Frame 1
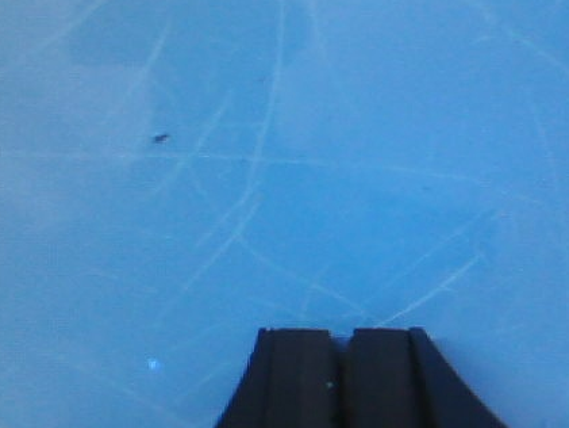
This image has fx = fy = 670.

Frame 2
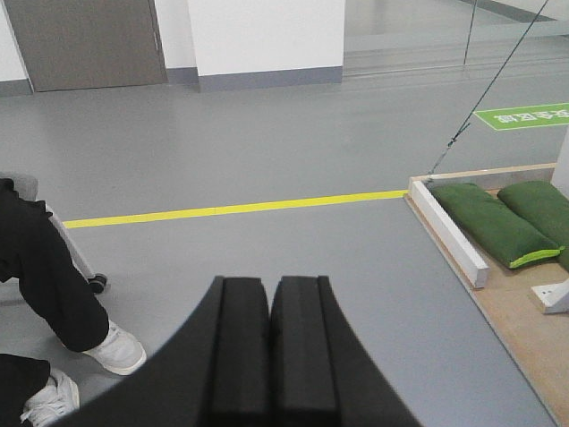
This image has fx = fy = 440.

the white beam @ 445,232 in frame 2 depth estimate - 1.470 m
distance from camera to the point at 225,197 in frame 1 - 0.115 m
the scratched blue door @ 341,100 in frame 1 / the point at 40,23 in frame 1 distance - 0.051 m
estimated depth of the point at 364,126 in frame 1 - 0.110 m
